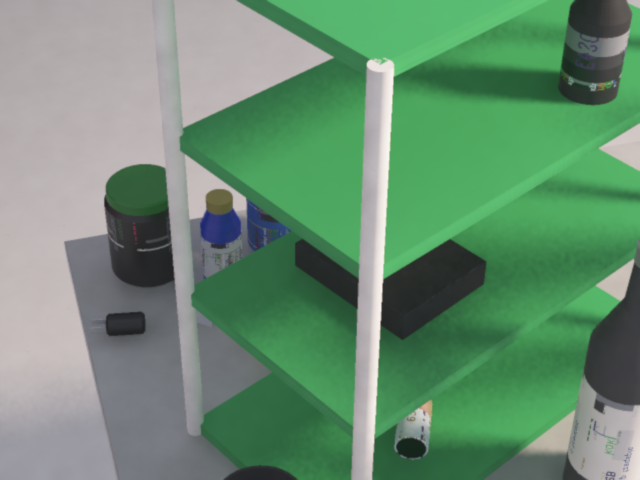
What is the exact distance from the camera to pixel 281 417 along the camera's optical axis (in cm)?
129.0

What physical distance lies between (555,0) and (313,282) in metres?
0.367

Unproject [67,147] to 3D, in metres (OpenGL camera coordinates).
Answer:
(-0.593, 0.217, -2.994)

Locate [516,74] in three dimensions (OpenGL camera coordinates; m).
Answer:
(0.176, 0.148, -1.140)

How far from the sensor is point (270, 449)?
4.123 feet

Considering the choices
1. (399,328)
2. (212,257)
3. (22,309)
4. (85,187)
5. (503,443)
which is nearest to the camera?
(399,328)

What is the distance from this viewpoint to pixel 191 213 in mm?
2803

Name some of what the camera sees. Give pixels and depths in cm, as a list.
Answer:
- charger (121,324): 138.7 cm
- jar (139,225): 139.8 cm

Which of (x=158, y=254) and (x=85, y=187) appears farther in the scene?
(x=85, y=187)

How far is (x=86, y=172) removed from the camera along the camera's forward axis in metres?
2.918

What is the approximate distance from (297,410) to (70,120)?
193.2 centimetres

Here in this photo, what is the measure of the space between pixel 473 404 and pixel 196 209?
158.6 cm

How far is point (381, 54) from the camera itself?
2.713 feet

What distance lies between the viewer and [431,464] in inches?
48.96

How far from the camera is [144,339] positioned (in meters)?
1.397

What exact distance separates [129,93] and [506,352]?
1.993 m

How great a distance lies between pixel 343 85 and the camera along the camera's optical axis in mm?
1123

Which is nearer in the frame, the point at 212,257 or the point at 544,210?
the point at 544,210
